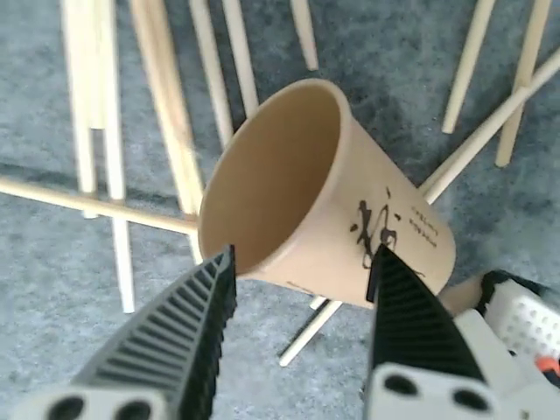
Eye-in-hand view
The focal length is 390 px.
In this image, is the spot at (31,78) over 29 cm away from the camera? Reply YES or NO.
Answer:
NO
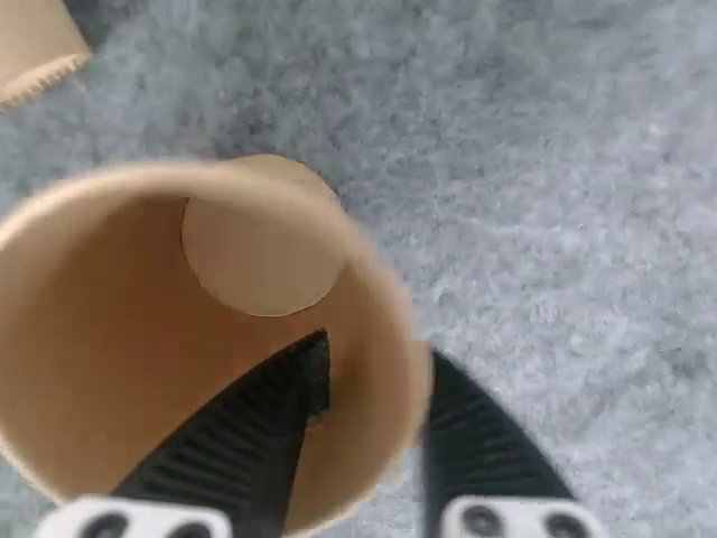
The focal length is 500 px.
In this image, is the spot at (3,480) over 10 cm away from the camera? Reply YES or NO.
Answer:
YES
